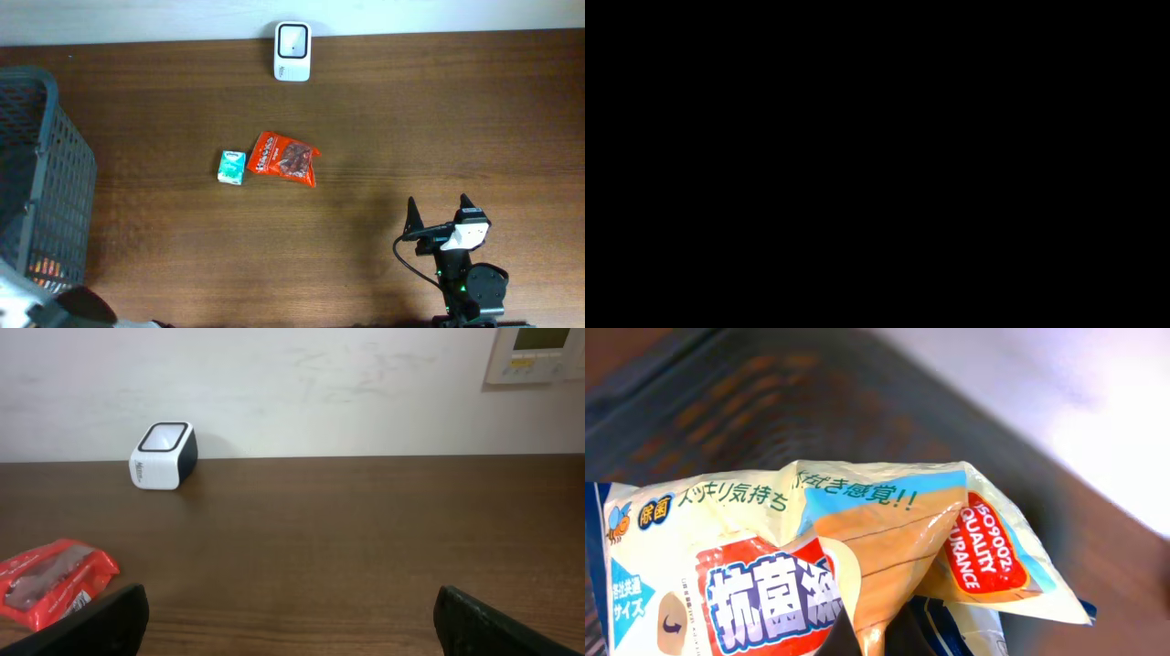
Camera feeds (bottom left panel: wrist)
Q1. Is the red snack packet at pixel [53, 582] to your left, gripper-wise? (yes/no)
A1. Yes.

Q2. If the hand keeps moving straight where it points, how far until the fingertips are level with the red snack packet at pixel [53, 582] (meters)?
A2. 0.150

